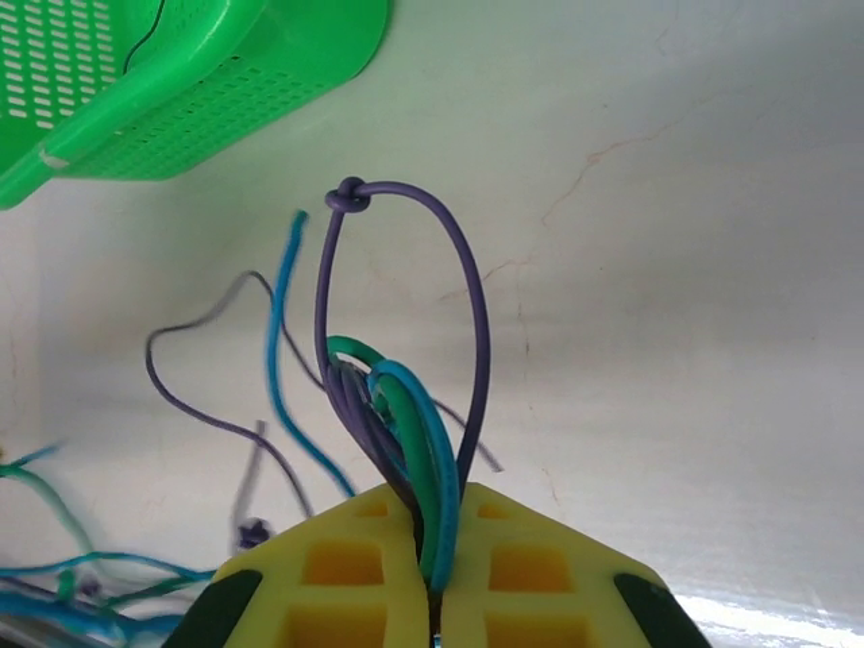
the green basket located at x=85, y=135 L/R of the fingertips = Left
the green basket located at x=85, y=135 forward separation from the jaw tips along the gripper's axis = 14 centimetres
